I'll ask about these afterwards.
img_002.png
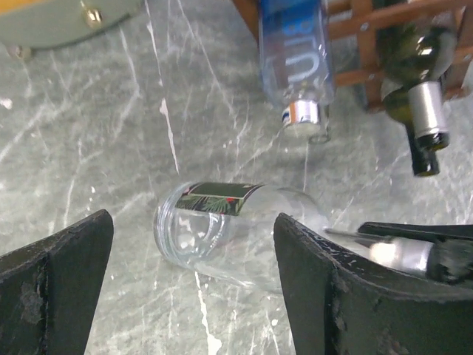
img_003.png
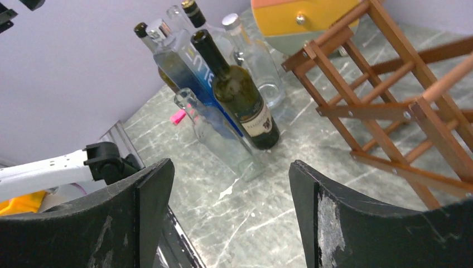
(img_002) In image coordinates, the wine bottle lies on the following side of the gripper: right.
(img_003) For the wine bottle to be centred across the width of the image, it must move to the right.
